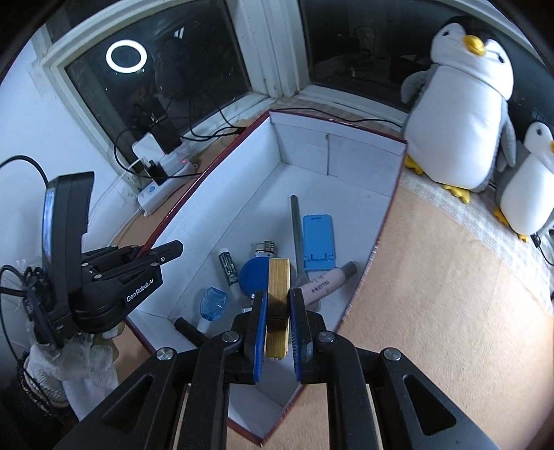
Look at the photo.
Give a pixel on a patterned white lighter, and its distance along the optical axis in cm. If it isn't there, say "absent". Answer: absent
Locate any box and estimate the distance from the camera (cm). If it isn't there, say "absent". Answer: (x=222, y=208), 26 cm
